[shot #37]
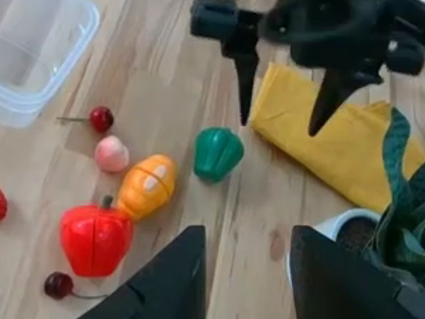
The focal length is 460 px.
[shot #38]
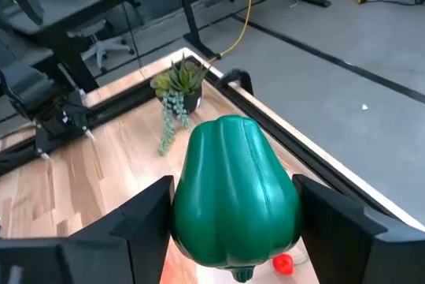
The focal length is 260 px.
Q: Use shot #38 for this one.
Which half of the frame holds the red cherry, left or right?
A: Right.
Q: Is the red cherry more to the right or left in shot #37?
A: Left.
